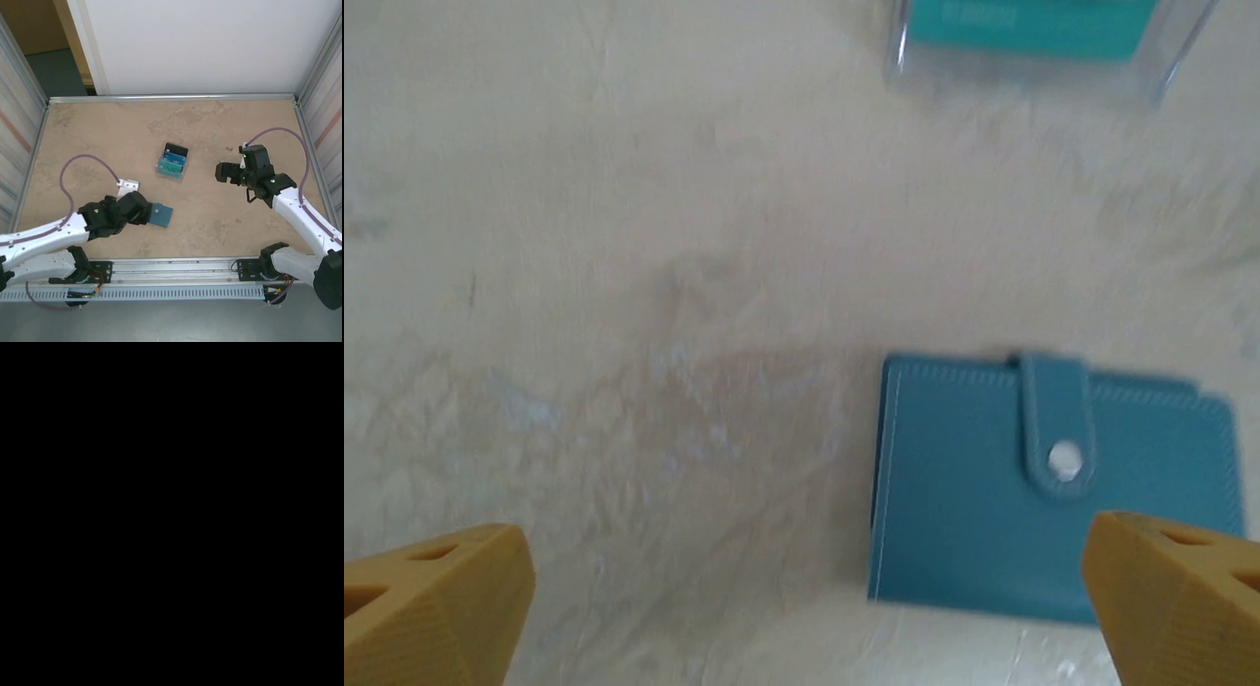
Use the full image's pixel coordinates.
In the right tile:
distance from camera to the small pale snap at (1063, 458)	6 inches.
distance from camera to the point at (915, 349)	8 inches.
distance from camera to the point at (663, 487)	7 inches.
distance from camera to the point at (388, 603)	3 inches.
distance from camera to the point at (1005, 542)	6 inches.
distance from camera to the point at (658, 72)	9 inches.
